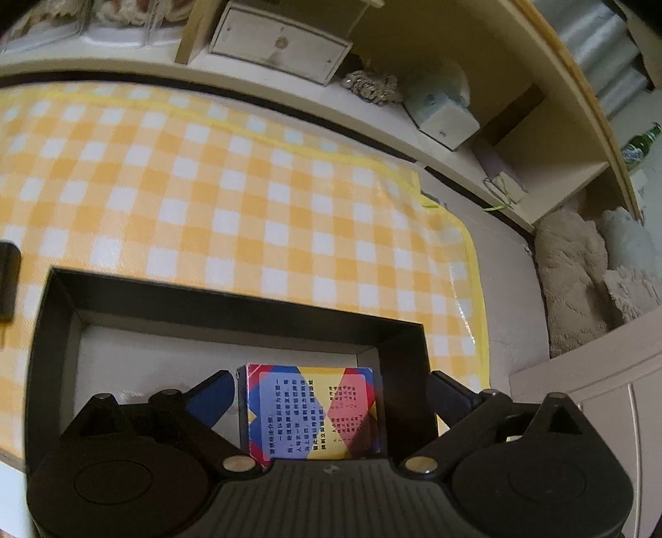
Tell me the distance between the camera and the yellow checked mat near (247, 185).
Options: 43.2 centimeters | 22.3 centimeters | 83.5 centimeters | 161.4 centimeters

22.3 centimeters

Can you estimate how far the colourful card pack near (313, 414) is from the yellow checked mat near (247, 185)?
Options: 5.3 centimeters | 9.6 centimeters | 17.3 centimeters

17.3 centimeters

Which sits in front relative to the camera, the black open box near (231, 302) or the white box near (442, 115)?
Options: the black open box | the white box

the black open box

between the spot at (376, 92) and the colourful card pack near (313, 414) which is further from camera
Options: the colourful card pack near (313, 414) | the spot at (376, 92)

the spot at (376, 92)

